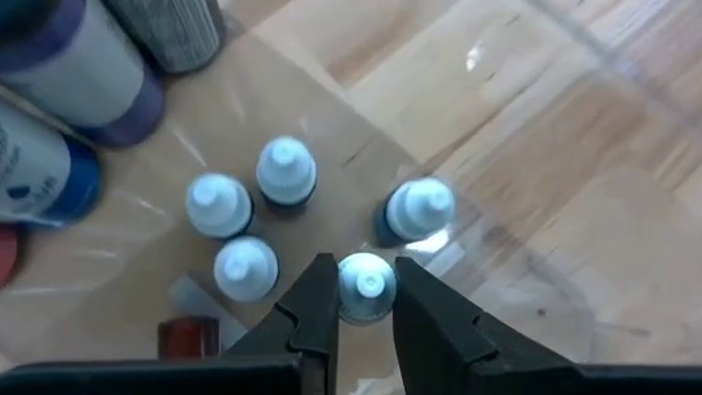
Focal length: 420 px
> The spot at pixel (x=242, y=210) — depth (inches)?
Approx. 4.7 inches.
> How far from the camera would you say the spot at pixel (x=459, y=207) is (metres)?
Approx. 0.164 metres.
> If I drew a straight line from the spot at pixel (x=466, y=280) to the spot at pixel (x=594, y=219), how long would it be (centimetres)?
Approx. 5.8 centimetres.
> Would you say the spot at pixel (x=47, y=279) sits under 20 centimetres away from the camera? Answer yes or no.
Yes.
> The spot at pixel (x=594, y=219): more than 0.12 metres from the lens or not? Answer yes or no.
Yes.
